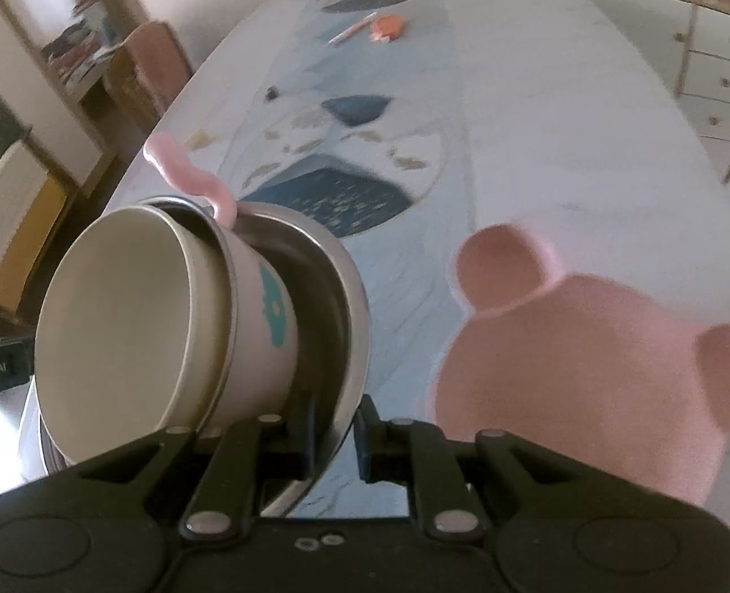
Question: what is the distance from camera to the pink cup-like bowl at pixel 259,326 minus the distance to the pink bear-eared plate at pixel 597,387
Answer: Approximately -11.1 centimeters.

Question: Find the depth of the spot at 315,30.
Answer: Approximately 65.9 centimeters.

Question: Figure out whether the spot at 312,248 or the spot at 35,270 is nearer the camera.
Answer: The spot at 312,248.

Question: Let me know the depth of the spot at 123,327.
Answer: Approximately 14.9 centimeters.

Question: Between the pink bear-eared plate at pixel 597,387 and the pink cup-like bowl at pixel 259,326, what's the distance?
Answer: Approximately 22.0 centimeters.

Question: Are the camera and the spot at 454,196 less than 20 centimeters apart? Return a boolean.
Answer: False

